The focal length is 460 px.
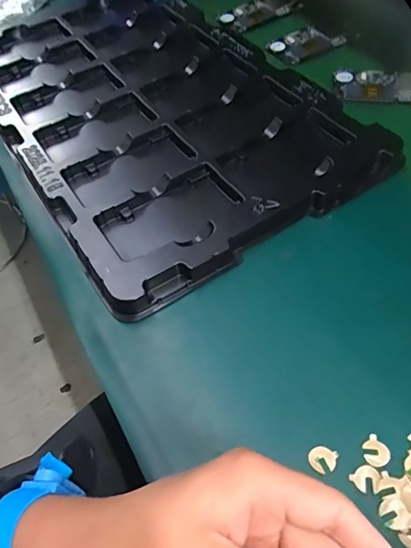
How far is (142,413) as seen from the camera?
1.149 feet

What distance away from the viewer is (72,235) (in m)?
0.430

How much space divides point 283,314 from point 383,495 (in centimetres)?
14.8

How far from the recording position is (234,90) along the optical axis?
1.848ft

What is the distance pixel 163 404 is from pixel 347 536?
17.0 cm

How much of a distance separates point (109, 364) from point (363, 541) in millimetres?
230

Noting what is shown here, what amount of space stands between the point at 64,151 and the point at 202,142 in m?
0.173

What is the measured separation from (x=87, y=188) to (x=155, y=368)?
22.9 centimetres

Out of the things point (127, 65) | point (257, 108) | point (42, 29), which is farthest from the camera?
point (42, 29)

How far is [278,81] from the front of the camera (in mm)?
550

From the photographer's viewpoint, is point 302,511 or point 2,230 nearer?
point 302,511

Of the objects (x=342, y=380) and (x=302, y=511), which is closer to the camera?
(x=302, y=511)

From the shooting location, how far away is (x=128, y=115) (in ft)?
1.828

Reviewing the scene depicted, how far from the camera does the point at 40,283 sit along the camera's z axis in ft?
4.310

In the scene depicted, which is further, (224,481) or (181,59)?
(181,59)

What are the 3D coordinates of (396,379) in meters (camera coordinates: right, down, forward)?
(0.145, 0.080, 0.356)

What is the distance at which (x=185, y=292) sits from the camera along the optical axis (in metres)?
0.406

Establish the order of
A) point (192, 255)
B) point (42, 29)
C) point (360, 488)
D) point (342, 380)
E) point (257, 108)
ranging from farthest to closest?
point (42, 29), point (257, 108), point (192, 255), point (342, 380), point (360, 488)

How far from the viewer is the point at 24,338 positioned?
1200mm

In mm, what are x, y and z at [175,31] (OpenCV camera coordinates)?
(-44, -346, 660)

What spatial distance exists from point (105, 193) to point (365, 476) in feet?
1.147

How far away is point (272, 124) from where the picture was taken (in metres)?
0.517

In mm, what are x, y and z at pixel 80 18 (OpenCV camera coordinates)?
(-190, -388, 696)
